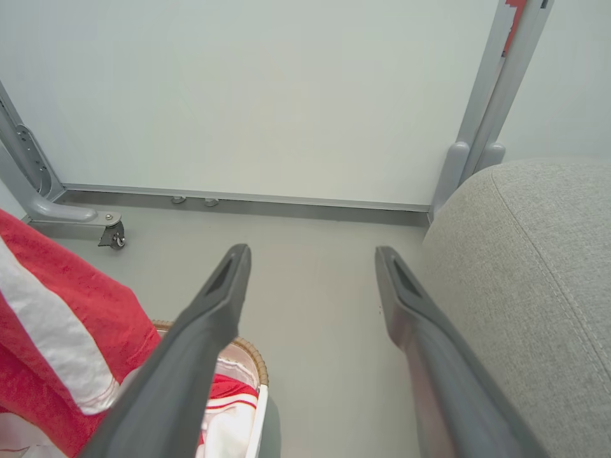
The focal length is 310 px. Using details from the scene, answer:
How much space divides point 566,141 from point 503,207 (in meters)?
0.446

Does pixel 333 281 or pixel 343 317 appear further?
pixel 333 281

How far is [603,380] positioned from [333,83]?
0.576 meters

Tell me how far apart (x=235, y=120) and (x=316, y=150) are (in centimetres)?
18.1

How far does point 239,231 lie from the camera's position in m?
0.811

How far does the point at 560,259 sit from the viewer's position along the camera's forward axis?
24.9 centimetres

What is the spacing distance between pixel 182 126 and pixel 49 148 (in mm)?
382

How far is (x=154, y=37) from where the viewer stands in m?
0.590

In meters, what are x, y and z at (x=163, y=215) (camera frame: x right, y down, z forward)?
(-0.395, -0.038, 0.867)

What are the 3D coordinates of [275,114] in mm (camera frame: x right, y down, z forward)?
(-62, -232, 657)

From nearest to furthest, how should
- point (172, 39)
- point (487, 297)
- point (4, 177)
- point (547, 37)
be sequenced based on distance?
1. point (487, 297)
2. point (547, 37)
3. point (172, 39)
4. point (4, 177)

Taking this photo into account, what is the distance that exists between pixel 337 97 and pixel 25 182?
2.352ft

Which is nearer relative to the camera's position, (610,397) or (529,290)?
(610,397)

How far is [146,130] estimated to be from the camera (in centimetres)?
71.2

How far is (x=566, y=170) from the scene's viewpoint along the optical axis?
13.02 inches

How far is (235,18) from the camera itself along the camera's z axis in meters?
0.557

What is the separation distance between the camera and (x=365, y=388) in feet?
1.634

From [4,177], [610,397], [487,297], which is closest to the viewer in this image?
[610,397]

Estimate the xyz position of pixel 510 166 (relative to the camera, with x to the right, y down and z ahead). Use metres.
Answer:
(0.239, -0.073, 0.373)

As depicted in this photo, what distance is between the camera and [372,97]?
61.4 centimetres

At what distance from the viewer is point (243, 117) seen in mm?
670

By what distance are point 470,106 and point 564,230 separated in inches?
16.42

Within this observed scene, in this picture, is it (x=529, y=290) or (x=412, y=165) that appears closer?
(x=529, y=290)
